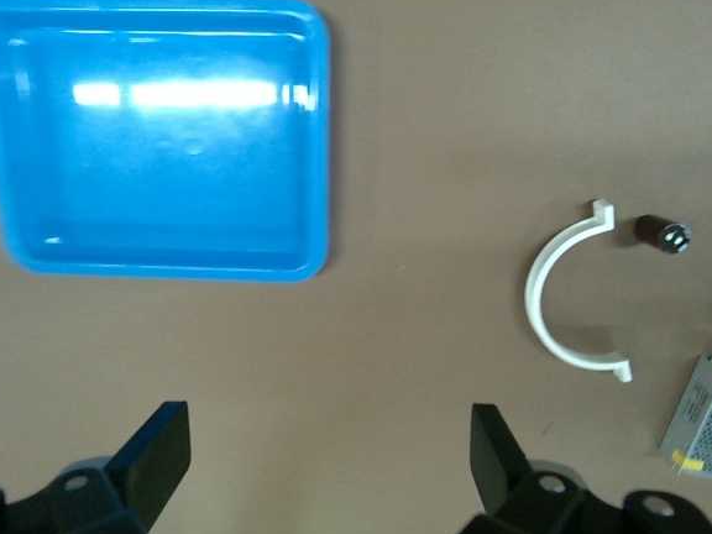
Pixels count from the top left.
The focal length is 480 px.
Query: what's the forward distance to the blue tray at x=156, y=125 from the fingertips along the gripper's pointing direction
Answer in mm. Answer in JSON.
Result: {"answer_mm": 323}
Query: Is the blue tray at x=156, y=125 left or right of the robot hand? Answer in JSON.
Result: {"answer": "left"}
